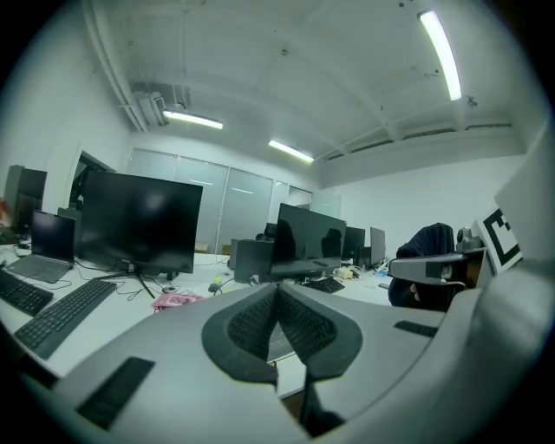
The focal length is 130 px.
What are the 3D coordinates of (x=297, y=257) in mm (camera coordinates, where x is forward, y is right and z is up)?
(714, 108, -216)

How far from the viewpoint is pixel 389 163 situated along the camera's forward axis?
2578 millimetres

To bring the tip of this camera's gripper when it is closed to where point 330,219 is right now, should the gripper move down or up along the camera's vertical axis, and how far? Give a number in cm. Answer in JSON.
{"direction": "up", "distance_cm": 4.9}

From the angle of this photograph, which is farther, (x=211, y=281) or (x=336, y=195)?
(x=336, y=195)

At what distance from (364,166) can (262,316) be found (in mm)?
4293

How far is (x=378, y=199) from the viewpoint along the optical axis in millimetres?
2760

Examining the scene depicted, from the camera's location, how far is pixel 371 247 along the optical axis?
44.19 inches

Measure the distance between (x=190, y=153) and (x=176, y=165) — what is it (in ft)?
1.49

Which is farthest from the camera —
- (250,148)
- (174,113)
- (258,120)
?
(250,148)

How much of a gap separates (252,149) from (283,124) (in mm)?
1087

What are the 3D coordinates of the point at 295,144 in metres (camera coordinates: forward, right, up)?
(3.867, 0.562, 2.393)

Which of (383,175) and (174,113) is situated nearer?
(174,113)

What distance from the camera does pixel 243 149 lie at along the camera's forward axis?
3348 millimetres

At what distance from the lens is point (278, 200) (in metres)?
3.81

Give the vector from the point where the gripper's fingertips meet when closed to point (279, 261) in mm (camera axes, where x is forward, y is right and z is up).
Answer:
(544, 2, -163)

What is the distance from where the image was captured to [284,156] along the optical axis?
3966 mm

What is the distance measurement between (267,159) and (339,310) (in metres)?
4.07

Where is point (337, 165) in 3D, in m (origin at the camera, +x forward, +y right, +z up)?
(4.062, 2.032, 1.831)

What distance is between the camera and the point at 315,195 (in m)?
4.55

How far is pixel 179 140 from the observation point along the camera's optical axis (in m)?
2.54

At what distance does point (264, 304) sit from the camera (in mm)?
90

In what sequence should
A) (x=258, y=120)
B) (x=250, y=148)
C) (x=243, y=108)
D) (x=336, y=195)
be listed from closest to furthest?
(x=243, y=108)
(x=258, y=120)
(x=250, y=148)
(x=336, y=195)

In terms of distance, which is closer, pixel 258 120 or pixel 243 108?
pixel 243 108

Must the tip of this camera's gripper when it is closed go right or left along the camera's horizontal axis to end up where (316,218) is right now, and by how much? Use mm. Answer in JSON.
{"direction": "right", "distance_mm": 232}

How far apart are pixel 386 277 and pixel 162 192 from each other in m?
1.75

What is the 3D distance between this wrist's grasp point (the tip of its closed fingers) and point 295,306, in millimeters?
27

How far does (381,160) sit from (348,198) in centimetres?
137.2
